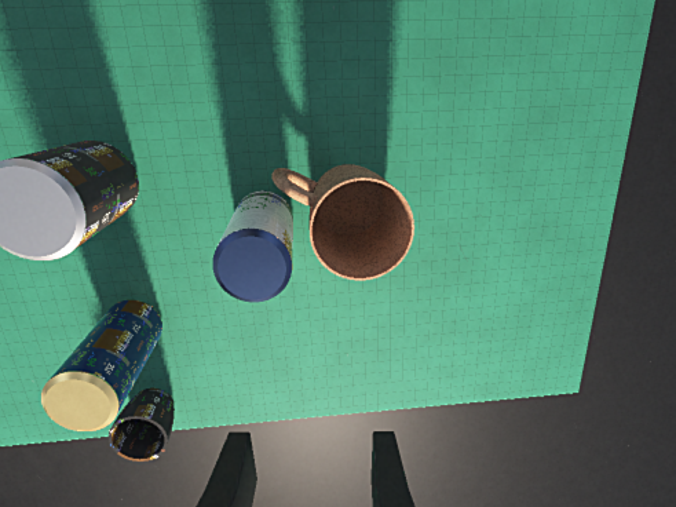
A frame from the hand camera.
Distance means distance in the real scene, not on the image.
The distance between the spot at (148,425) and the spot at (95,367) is 18.0 centimeters.
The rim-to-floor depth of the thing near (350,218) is 10.0 centimeters.
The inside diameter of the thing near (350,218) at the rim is 7.4 centimeters.
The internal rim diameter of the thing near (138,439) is 4.9 centimeters.
